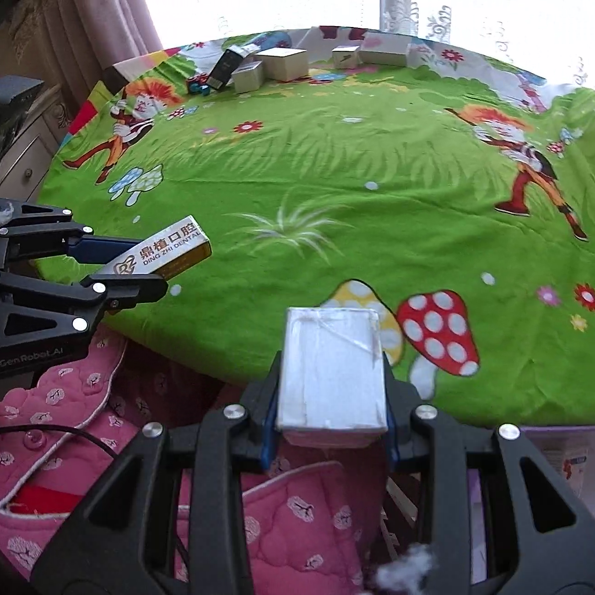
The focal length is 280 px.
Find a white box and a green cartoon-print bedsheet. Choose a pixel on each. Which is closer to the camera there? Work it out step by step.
White box: at (331, 383), depth ≈ 8.2 cm
Green cartoon-print bedsheet: at (470, 199), depth ≈ 21.4 cm
Compare the depths: 8.2 < 21.4
Answer: white box
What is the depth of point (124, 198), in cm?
24.9
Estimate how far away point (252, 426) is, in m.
0.07
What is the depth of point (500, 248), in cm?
18.8
